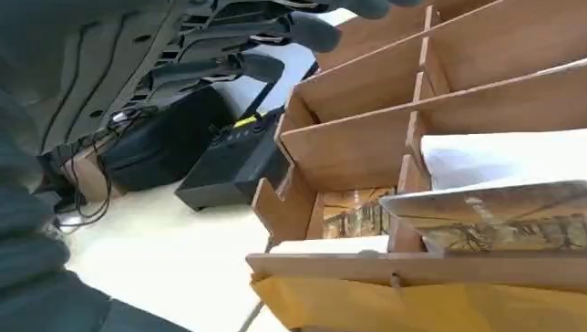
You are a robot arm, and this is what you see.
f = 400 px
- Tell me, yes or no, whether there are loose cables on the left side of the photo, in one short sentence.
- Yes, there are dark cables on the left side.
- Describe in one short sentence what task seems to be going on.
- A robot hand seems to be sorting or placing flat picture pieces in a divided organizer.
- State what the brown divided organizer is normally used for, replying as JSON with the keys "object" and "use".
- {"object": "brown divided organizer", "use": "storing and sorting items in separate compartments"}
- What is the true 3D distance from the spot at [522, 86] to the point at [561, 117] in millimetres? Roughly is fine. Answer in a sentence.
- The spot at [522, 86] and the point at [561, 117] are 22 millimeters apart.
